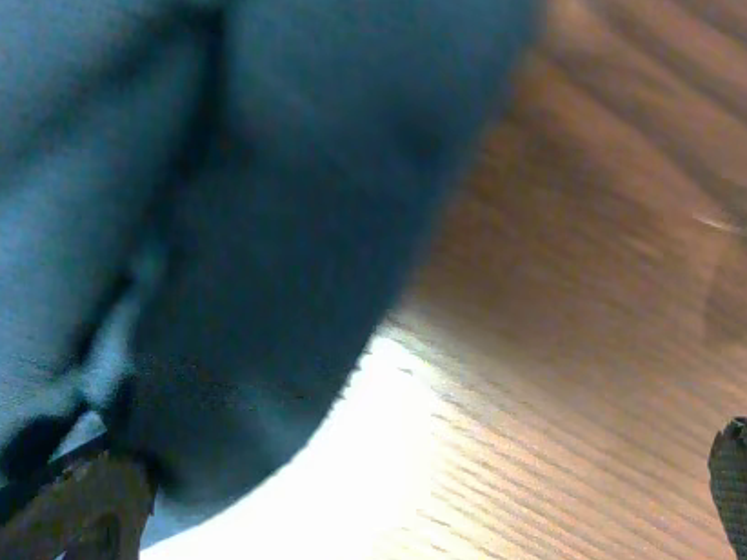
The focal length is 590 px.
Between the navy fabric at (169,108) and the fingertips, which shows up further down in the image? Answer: The fingertips are further down in the image.
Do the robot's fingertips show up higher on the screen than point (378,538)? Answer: Yes.
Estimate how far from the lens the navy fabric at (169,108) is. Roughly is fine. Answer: 103mm, roughly.
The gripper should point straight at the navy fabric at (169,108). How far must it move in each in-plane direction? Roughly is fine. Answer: Roughly 46mm left and 48mm up.
